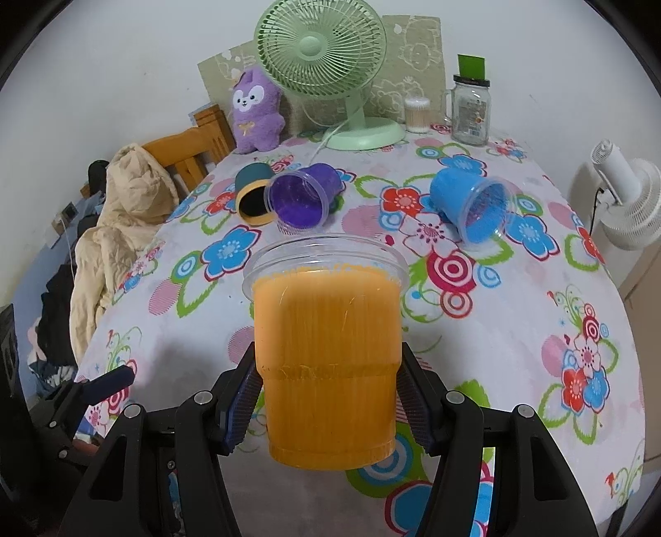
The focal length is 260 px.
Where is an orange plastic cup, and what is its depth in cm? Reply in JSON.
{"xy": [324, 295], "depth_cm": 8.5}
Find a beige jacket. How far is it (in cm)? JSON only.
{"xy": [141, 193], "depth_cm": 55.6}
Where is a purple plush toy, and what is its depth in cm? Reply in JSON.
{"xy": [258, 125], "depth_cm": 47.5}
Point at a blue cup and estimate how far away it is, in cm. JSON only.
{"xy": [464, 194], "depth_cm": 19.7}
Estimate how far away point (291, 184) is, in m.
0.302
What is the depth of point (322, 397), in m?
0.078
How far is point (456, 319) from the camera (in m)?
0.189
